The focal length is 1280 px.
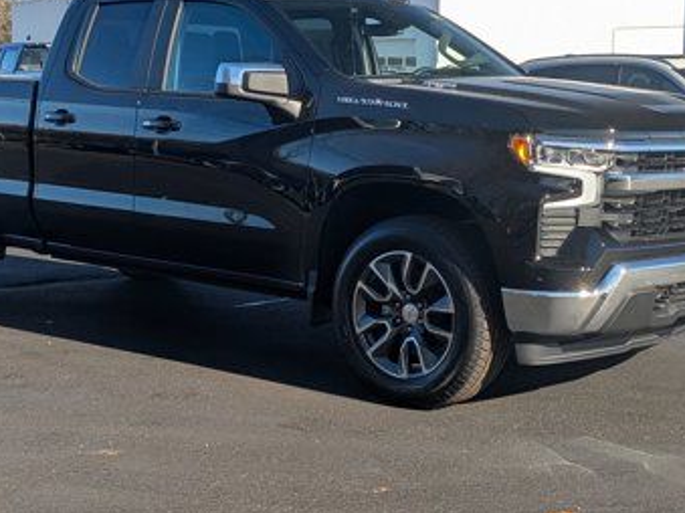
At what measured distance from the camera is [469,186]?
559cm

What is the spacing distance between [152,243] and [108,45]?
3.97 ft

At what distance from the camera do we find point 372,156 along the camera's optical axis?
19.2 feet

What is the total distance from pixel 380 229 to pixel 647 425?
57.5 inches

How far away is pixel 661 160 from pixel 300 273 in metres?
1.78

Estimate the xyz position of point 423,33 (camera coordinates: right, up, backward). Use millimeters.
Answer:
(437, 1208, -6916)

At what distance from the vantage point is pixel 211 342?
7.46 meters

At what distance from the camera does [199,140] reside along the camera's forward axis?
257 inches

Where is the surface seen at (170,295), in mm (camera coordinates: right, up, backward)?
(-1212, -278, -9020)

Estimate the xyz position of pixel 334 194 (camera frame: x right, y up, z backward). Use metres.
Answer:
(-0.04, 0.29, -6.02)

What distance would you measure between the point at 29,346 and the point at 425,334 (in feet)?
8.44

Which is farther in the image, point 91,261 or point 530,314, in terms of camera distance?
point 91,261

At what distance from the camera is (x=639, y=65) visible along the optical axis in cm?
1122

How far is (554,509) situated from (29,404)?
2602mm

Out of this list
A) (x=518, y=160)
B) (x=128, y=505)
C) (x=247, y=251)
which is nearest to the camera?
(x=128, y=505)

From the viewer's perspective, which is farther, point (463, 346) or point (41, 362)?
point (41, 362)

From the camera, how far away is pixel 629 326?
5628 mm

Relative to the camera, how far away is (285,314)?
332 inches

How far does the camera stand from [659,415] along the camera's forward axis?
592 cm

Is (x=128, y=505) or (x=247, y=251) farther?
(x=247, y=251)

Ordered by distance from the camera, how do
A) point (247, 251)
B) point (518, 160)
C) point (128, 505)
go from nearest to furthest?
point (128, 505)
point (518, 160)
point (247, 251)

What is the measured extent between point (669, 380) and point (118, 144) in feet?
10.3

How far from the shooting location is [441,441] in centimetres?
545
